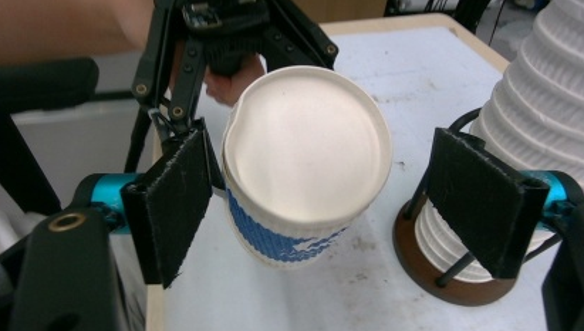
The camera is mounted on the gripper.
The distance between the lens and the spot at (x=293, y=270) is 10 inches.
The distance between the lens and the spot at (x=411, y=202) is 11 inches.
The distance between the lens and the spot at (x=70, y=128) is 49 inches.
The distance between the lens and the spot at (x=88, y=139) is 47 inches.
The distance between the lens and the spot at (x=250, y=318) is 9 inches.
